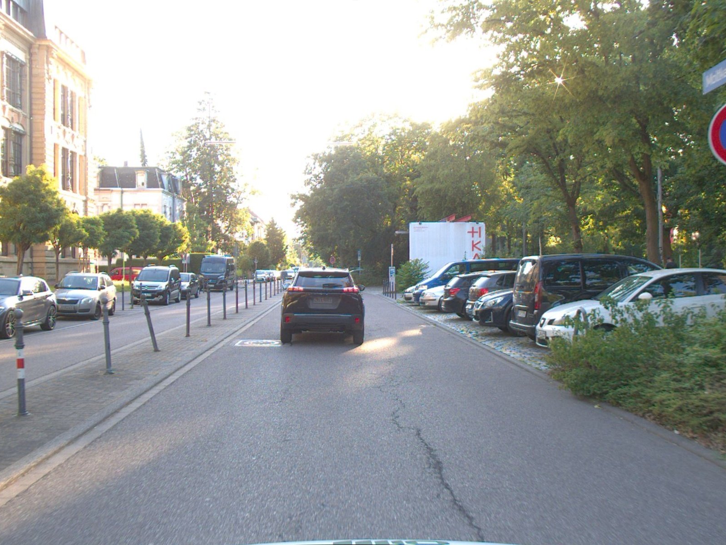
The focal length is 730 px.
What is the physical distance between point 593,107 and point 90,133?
51551 millimetres

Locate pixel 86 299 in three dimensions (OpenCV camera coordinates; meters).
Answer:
(-9.13, 0.83, 24.12)

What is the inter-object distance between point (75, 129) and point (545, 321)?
53.2 m

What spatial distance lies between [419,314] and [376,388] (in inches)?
672

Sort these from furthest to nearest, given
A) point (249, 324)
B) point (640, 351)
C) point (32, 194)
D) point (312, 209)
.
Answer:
point (312, 209), point (32, 194), point (249, 324), point (640, 351)

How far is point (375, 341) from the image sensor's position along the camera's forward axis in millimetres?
15948

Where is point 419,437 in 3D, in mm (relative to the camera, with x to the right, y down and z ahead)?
(524, 1476, 6900)

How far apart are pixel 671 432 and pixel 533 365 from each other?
4.98 m

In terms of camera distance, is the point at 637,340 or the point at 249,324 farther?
the point at 249,324

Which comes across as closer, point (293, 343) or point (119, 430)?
point (119, 430)

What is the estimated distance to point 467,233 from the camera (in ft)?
129

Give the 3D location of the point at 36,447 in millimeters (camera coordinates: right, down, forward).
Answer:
(-2738, 1397, 6115)

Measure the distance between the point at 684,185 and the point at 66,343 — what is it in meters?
31.5

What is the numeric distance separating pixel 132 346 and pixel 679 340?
10.7 metres

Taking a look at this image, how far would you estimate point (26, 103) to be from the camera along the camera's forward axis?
50209mm

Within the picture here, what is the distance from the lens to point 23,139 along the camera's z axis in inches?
1973

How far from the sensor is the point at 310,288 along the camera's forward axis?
14489 millimetres

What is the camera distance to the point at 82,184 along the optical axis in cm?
5940

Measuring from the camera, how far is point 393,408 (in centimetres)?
839

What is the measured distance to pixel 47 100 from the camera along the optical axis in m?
51.0

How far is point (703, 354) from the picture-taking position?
7580 mm

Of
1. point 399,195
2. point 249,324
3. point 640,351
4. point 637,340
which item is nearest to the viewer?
point 640,351
